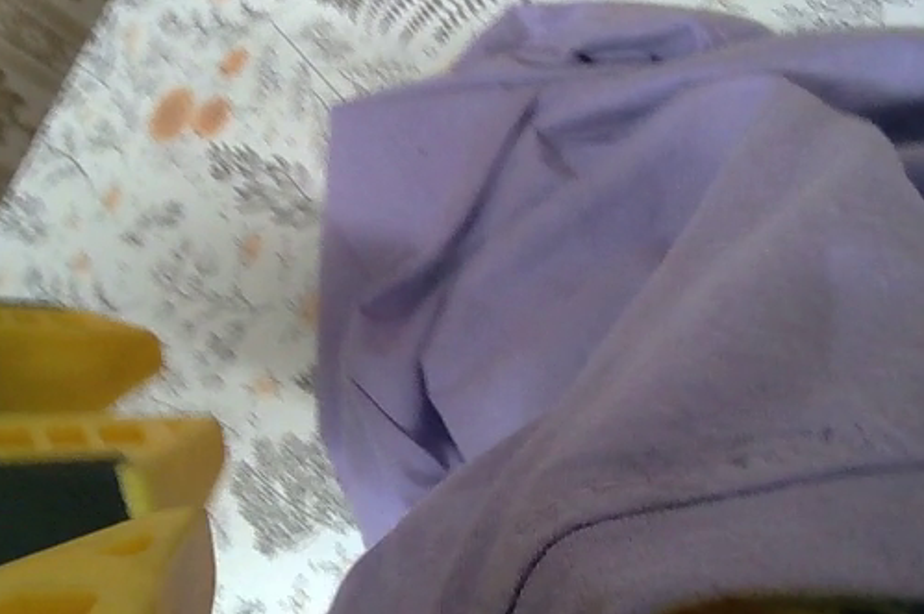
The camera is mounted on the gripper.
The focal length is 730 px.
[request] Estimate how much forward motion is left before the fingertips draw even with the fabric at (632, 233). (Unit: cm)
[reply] Around 13.8 centimetres
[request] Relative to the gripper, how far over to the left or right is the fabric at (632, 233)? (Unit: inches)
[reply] Right by 3.4 inches
